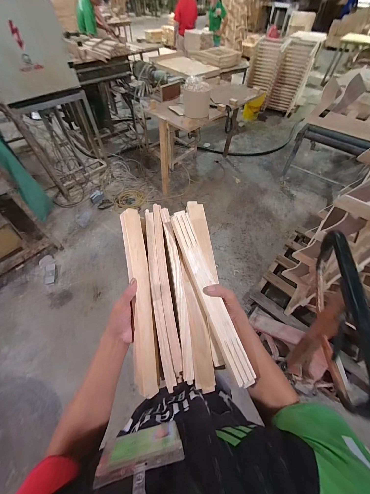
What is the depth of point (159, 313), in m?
0.43
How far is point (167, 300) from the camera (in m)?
0.44
